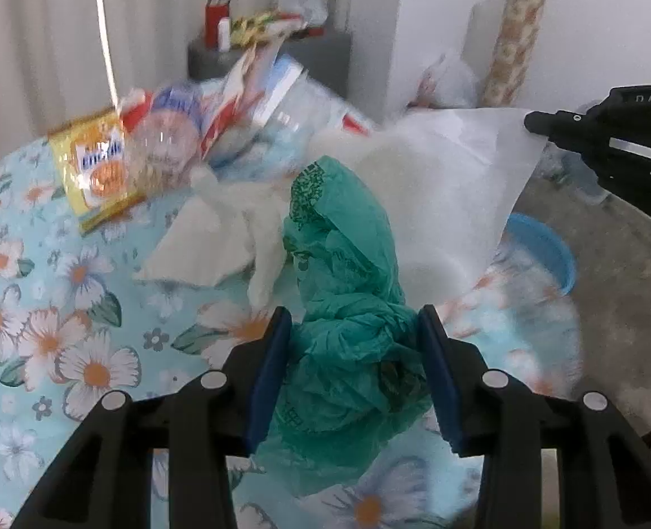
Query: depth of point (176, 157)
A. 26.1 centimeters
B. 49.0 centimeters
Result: A.
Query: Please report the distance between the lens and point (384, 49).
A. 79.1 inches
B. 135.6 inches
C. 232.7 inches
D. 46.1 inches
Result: D.
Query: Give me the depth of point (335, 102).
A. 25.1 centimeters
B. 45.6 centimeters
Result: B.
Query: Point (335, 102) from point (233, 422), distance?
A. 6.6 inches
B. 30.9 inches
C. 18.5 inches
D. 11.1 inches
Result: C.
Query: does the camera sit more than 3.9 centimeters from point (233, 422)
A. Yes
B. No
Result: A.
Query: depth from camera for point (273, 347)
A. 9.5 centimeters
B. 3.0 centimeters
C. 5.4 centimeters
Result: A.
